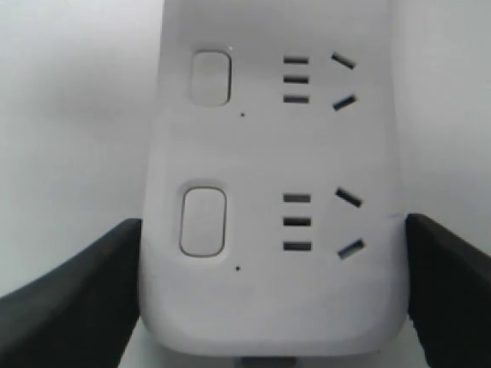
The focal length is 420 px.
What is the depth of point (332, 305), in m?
0.102
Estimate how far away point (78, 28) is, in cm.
14.9
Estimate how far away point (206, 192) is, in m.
0.107
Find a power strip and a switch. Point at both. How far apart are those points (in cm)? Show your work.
Power strip: pixel (274, 256), depth: about 10.4 cm
Switch: pixel (204, 213), depth: about 10.6 cm
Gap across the image: about 2.0 cm
Depth gap = 10.6 - 10.4 = 0.2 cm
Distance = sqrt(gap across the image^2 + depth gap^2) = sqrt(2.0^2 + 0.2^2) = 2.0 cm
